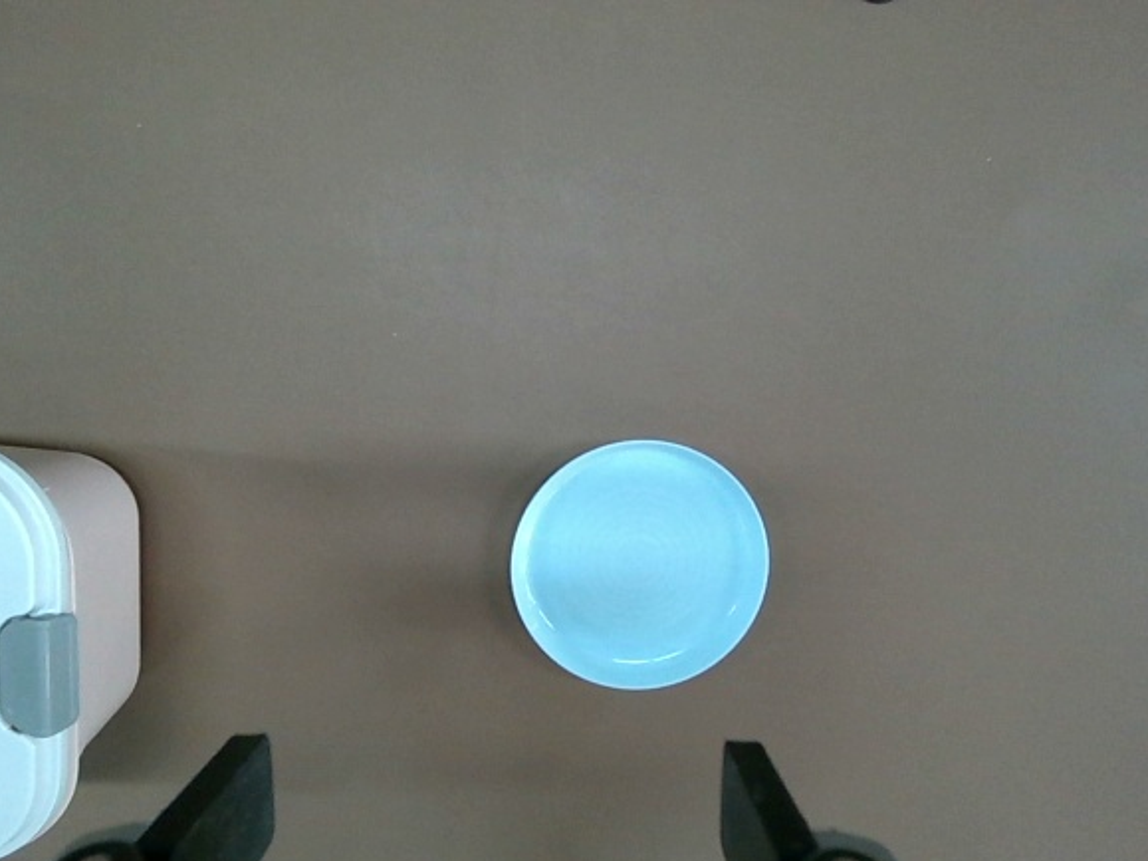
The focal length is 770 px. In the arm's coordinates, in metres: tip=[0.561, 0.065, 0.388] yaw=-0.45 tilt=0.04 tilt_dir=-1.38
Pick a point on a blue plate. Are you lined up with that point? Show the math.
Blue plate: at (639, 564)
Spot straight below the gripper: (520, 481)
Gap right in the picture ≈ 0.085 m
Gap up in the picture ≈ -0.062 m
Picture right, in the arm's axes = (cos(yaw), sin(yaw)) = (cos(-0.45), sin(-0.45)) = (0.900, -0.435)
Picture up, in the arm's axes = (-sin(yaw), cos(yaw)) = (0.435, 0.900)
Move = gap right × picture right + gap up × picture up = 0.085 × (0.900, -0.435) + (-0.062) × (0.435, 0.900) = (0.050, -0.093) m
New position = tip + move = (0.561, 0.065) + (0.050, -0.093) = (0.611, -0.028) m
Length of the move = √(0.050² + (-0.093)²) = 0.106 m
Lined up (within 0.02 m)? 0.106 ≥ 0.02, so no
